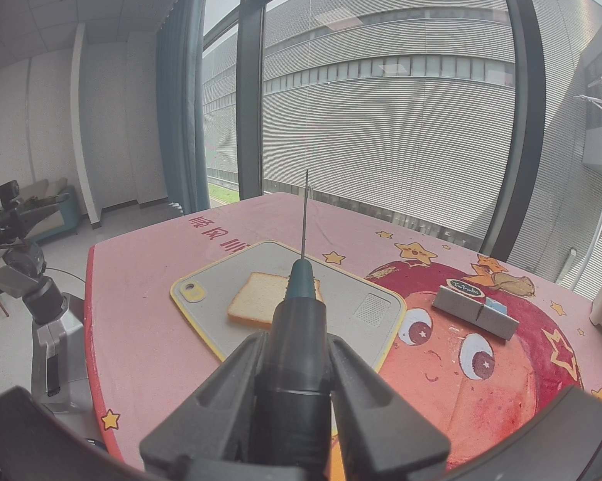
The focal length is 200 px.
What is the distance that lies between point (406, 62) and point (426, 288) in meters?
0.81

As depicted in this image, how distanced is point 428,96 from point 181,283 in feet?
2.96

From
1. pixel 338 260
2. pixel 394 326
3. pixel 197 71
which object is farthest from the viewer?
pixel 197 71

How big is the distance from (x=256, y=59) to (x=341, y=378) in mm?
1506

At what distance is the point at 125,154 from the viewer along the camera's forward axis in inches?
79.59

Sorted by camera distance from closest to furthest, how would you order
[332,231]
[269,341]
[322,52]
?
[269,341] < [332,231] < [322,52]

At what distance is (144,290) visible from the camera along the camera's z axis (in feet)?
0.75

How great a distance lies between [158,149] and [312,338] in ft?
10.30

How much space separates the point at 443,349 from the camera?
0.17 metres

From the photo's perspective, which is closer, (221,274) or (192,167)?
(221,274)

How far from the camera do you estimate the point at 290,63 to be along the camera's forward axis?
86.9 centimetres

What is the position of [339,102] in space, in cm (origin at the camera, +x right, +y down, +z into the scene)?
(17.8, -63.2, 79.7)

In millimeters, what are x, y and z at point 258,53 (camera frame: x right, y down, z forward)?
(-260, -1170, 944)

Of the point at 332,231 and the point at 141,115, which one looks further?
the point at 141,115

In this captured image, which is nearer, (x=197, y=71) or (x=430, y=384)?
(x=430, y=384)

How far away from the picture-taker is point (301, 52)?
2.637ft

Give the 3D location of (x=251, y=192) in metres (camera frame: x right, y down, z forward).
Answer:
(-0.338, -0.329, 1.321)

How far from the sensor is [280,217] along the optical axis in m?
0.47

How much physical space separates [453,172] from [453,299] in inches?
24.35

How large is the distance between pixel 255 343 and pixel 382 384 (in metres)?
0.05

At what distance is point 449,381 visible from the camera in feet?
0.46

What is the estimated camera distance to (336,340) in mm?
77

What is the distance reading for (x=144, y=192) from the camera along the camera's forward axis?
7.571 ft
